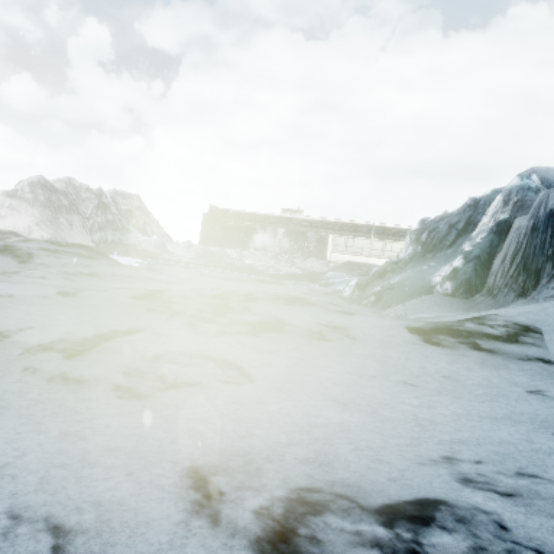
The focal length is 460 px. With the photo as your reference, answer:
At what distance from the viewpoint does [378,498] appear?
2171 mm

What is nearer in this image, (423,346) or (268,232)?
(423,346)

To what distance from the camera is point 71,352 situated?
3.76m

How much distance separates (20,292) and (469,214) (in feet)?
44.3

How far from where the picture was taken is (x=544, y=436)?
357 cm

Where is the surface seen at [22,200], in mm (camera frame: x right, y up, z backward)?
(-18790, 5590, -31404)

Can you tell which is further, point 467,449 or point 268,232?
point 268,232

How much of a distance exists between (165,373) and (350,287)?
40.4ft

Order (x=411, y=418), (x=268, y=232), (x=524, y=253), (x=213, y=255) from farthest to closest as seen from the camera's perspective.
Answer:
1. (x=268, y=232)
2. (x=213, y=255)
3. (x=524, y=253)
4. (x=411, y=418)

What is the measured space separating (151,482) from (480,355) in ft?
16.1

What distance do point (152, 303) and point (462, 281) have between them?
27.5 feet

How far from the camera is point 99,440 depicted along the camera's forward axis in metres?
2.41

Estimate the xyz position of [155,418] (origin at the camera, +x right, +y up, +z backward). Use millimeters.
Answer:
(-738, -840, -2774)

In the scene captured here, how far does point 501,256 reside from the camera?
11339mm

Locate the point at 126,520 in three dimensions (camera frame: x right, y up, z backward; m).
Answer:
(-0.58, -0.92, -1.79)

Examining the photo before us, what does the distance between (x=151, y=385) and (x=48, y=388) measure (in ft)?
2.26

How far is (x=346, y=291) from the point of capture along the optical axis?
50.9ft

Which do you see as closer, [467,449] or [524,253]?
[467,449]

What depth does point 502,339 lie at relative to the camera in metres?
6.67

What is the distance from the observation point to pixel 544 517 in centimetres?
230

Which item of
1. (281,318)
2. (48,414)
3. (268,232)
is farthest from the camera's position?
(268,232)

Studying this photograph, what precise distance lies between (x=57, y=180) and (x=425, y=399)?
138ft

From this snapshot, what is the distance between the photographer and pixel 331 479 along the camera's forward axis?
2.32 meters
